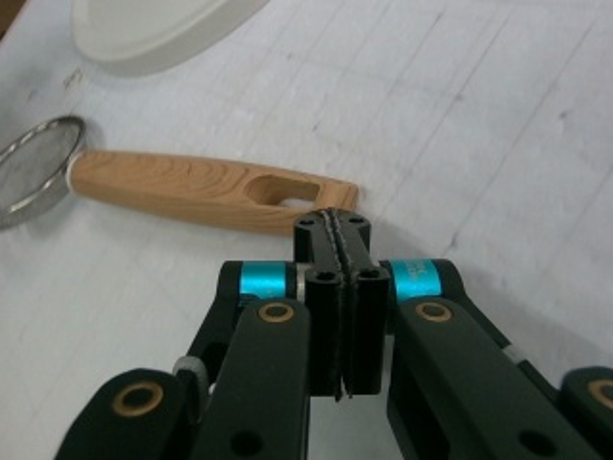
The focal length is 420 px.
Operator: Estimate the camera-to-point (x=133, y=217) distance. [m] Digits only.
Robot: 0.166
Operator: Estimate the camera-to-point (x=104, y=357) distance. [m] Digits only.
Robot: 0.146
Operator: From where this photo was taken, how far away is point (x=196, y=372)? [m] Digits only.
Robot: 0.064
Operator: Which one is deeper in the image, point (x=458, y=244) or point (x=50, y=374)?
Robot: point (x=50, y=374)
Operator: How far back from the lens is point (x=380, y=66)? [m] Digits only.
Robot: 0.128
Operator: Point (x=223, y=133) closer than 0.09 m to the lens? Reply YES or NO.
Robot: NO
